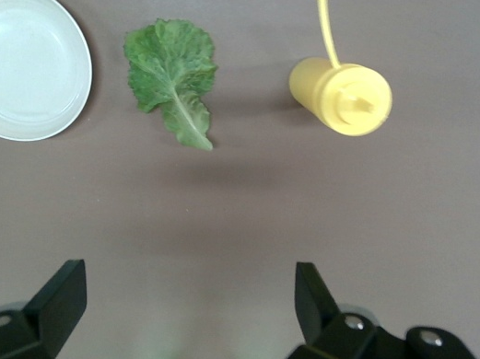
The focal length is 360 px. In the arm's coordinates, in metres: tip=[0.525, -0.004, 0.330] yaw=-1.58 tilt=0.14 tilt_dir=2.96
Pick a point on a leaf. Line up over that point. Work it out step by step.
Leaf: pixel (169, 52)
Spot straight below the gripper: (213, 124)
Gap right in the picture ≈ -0.053 m
Gap up in the picture ≈ 0.097 m
Picture right, in the arm's axes = (cos(yaw), sin(yaw)) = (cos(-1.58), sin(-1.58)) = (-0.009, -1.000)
Picture up, in the arm's axes = (-sin(yaw), cos(yaw)) = (1.000, -0.009)
Move = gap right · picture right + gap up · picture up = -0.053 · (-0.009, -1.000) + 0.097 · (1.000, -0.009) = (0.097, 0.052) m
Target = tip + move = (0.525, -0.004) + (0.097, 0.052) = (0.622, 0.048) m
Length of the move = √(0.097² + 0.052²) = 0.110 m
Lined up already (within 0.02 m)? 0.110 ≥ 0.02, so no
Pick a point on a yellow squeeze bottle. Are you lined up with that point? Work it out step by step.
Yellow squeeze bottle: pixel (347, 96)
Spot straight below the gripper: (213, 124)
Gap right in the picture ≈ 0.120 m
Gap up in the picture ≈ 0.060 m
Picture right, in the arm's axes = (cos(yaw), sin(yaw)) = (cos(-1.58), sin(-1.58)) = (-0.009, -1.000)
Picture up, in the arm's axes = (-sin(yaw), cos(yaw)) = (1.000, -0.009)
Move = gap right · picture right + gap up · picture up = 0.120 · (-0.009, -1.000) + 0.060 · (1.000, -0.009) = (0.059, -0.121) m
Target = tip + move = (0.525, -0.004) + (0.059, -0.121) = (0.584, -0.125) m
Length of the move = √(0.059² + (-0.121)²) = 0.135 m
Lined up (within 0.02 m)? 0.135 ≥ 0.02, so no
